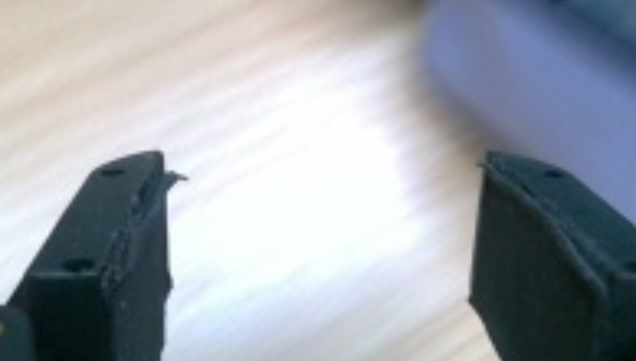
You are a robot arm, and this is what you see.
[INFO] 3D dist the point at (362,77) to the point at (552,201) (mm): 105
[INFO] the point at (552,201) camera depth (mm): 88
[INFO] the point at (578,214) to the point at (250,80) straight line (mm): 112
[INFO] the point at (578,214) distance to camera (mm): 85
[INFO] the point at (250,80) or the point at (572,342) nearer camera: point at (572,342)
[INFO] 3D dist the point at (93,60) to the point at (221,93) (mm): 34
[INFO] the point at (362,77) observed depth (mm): 188
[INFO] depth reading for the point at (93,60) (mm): 178
